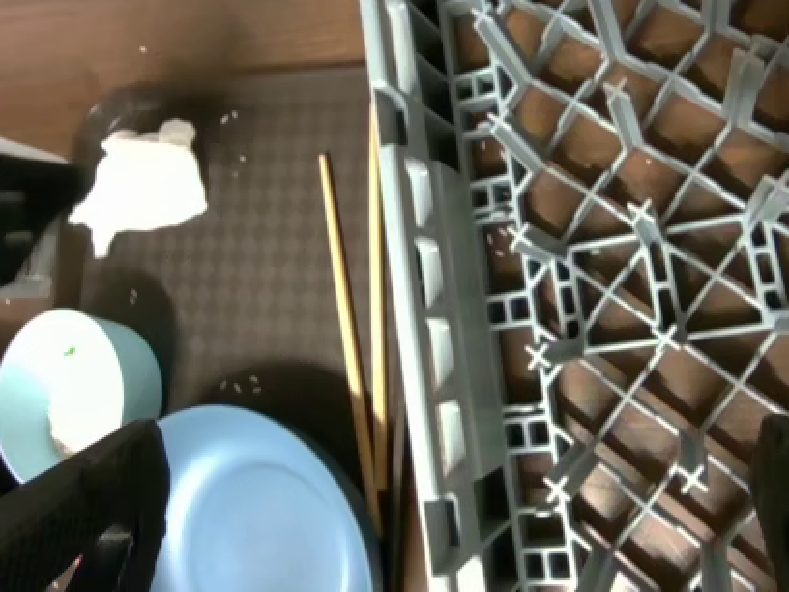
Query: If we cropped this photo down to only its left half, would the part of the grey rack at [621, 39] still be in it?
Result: No.
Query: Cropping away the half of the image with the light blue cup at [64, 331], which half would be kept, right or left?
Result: Right.
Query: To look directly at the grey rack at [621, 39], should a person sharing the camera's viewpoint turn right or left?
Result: Right.
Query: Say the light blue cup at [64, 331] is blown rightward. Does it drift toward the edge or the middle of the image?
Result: The middle.
